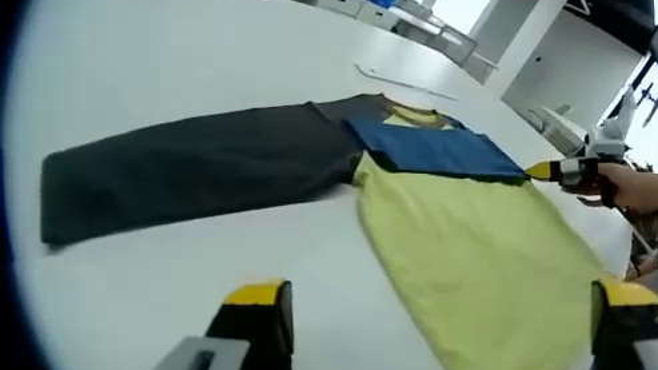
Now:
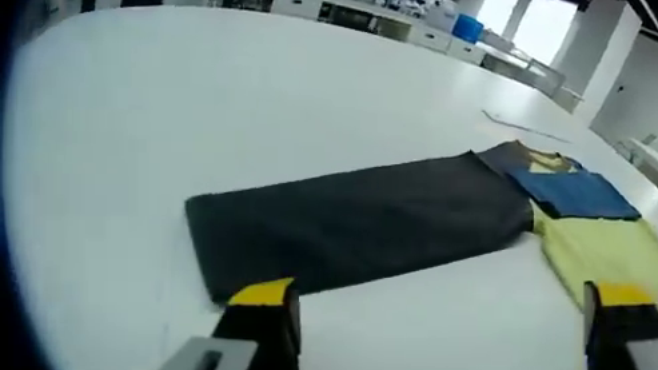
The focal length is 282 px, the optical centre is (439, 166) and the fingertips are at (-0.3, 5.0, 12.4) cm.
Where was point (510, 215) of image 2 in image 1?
[325, 165]
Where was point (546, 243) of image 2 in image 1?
[362, 197]
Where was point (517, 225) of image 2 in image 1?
[331, 175]
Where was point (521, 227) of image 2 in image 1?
[337, 178]
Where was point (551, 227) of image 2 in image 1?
[378, 180]
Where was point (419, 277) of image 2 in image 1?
[201, 225]
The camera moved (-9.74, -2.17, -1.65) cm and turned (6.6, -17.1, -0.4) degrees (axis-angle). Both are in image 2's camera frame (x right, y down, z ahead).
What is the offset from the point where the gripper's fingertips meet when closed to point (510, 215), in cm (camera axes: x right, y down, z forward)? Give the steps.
Match in image 1: (325, 165)
Lens distortion: small
With the camera's turn undone = (325, 165) rotated by (-6.6, 17.1, 0.4) degrees = (414, 196)
Shift in x = 414 - 510 = -96 px
Pixels from centre = 414 - 439 = -25 px
Depth = (focal length × move right - pixels from centre × move ahead) / shift = (282 × (-9.74) - (-25) × (-1.65)) / (-96) = (-2746.68 - 41.25) / (-96) = -2787.93 / (-96) = 29.0 cm
Right of the camera ≈ 7.6 cm
Down from the camera ≈ 5.3 cm
From the fingertips = (right, down, depth) - fingertips = (7.6, 5.3, 29.0) - (-0.3, 5.0, 12.4) = (7.9, 0.3, 16.6) cm
Would the fingertips close on that exact spot? no
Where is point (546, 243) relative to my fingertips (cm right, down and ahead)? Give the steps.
Match in image 1: (362, 197)
Lens distortion: too large to triangulate
Depth by eye ≈ 26.4 cm
Right of the camera ≈ 10.9 cm
Down from the camera ≈ 7.9 cm
From the fingertips = (right, down, depth) - fingertips = (10.9, 7.9, 26.4) - (-0.3, 5.0, 12.4) = (11.2, 2.9, 14.0) cm
Would the fingertips close on that exact spot? no
